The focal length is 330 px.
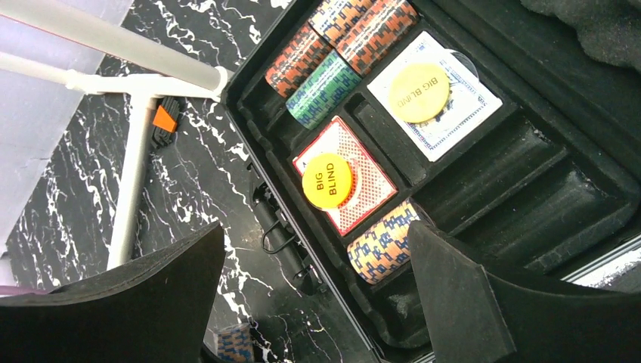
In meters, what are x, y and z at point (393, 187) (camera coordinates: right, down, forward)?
(0.060, 0.002, 0.273)

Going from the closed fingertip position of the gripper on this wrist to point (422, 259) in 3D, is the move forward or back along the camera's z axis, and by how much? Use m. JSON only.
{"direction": "back", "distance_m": 0.022}

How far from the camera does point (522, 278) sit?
0.259 ft

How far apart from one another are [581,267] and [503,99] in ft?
0.397

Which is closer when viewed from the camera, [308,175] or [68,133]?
[308,175]

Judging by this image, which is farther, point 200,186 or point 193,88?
point 200,186

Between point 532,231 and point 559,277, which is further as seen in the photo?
point 532,231

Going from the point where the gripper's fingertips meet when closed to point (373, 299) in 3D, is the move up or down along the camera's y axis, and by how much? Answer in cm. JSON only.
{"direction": "down", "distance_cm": 7.5}

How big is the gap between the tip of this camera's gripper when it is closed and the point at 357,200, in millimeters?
142

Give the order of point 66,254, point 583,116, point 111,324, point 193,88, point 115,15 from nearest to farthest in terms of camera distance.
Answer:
1. point 111,324
2. point 583,116
3. point 193,88
4. point 115,15
5. point 66,254

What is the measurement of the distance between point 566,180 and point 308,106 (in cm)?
21.0

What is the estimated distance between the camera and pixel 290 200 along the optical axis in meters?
0.306

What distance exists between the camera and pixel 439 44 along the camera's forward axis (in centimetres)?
26.1

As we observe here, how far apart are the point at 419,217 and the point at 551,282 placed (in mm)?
166

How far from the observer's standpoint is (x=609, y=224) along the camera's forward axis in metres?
0.193

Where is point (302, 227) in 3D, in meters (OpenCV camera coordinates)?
(-0.016, 0.038, 0.293)

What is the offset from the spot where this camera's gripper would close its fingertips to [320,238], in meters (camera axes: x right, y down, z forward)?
(0.001, 0.028, 0.141)

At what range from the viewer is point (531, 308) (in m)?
0.063

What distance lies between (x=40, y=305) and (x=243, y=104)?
32.5cm

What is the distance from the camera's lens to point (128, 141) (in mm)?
490

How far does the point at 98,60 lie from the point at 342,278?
623 mm

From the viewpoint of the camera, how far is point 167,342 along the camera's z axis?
9.2cm

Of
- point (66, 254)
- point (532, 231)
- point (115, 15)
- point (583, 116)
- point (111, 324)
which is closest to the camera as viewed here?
point (111, 324)

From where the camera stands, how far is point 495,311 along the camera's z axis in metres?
0.075

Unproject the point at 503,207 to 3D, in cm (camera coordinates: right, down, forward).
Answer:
(13.5, 1.7, 24.1)

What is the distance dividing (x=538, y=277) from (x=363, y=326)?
0.199 metres

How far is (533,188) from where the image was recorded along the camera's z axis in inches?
9.16
